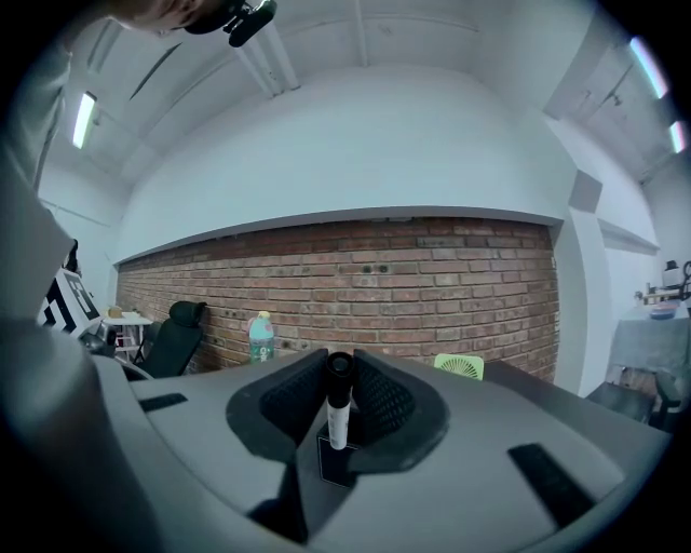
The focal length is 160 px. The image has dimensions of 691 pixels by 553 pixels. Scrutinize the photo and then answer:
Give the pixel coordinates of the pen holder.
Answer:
(337,468)

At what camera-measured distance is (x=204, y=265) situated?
0.92m

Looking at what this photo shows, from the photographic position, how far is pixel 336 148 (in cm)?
69.9

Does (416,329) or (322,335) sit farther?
(322,335)

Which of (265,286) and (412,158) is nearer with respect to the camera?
(412,158)

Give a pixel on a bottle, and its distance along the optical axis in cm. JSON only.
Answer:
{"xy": [260, 338], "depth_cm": 45.1}

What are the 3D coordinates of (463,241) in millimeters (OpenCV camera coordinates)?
(565, -148, 658)

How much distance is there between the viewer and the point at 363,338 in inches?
26.65

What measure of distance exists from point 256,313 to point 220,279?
359 mm

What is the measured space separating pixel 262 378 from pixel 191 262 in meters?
1.42

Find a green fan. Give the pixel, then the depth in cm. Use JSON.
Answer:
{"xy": [463, 368], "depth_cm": 33.1}

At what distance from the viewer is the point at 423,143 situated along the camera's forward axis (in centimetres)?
62.6

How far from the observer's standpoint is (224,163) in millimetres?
864

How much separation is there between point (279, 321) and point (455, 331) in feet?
2.69

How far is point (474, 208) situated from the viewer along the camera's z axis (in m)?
0.56

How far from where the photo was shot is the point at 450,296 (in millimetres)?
636

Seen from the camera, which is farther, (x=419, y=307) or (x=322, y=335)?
(x=322, y=335)

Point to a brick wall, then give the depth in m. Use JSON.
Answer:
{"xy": [432, 271], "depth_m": 0.668}

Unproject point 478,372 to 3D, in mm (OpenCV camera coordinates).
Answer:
(340, 249, 302)

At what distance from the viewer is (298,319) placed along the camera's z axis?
0.74m

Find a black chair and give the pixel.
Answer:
[178, 329]

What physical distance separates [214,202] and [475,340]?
5.225 ft

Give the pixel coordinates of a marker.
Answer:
(337, 420)
